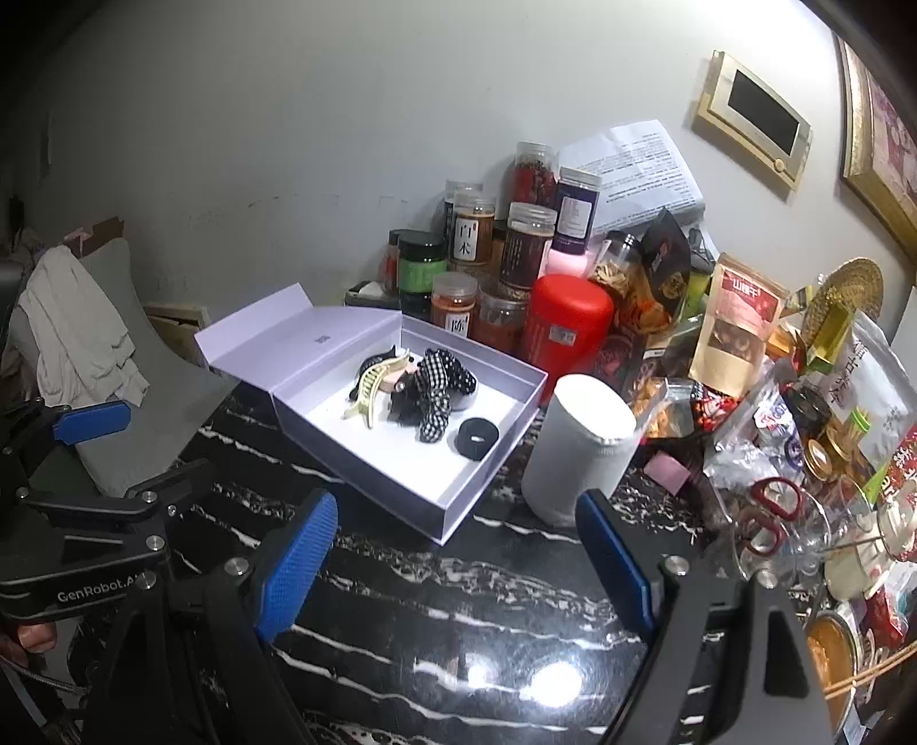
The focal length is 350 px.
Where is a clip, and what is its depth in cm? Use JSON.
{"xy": [376, 385], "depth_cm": 41.3}
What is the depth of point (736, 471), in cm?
27.2
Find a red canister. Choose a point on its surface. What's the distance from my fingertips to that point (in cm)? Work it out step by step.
Where the fingertips would meet: pixel (457, 493), depth ≈ 12.9 cm
Red canister: pixel (568, 327), depth ≈ 36.8 cm
Forward = object depth − fingertip depth = 36.8 − 12.9 = 23.9 cm
Right of the fingertips ≈ 12.4 cm
Down from the fingertips ≈ -11.2 cm
Total distance = √(forward² + right² + down²) = √(23.9² + 12.4² + (-11.2)²) = 29.2 cm
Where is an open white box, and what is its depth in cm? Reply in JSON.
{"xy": [459, 505], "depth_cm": 29.5}
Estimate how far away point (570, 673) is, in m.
0.208
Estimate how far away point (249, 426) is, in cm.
37.6
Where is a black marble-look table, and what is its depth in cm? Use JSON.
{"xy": [436, 579], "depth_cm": 27.2}
